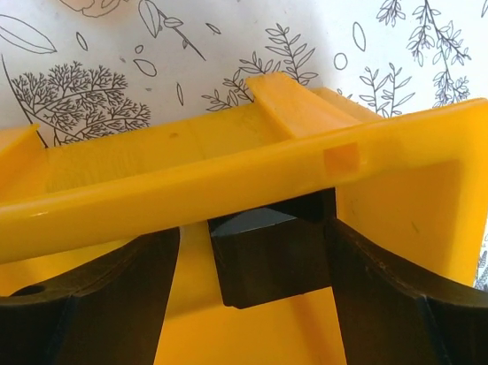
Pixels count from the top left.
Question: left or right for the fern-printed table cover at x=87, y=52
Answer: left

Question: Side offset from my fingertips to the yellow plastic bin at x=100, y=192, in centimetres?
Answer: left 2.6 centimetres

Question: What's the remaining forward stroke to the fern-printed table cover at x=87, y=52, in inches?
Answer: 1.2 inches

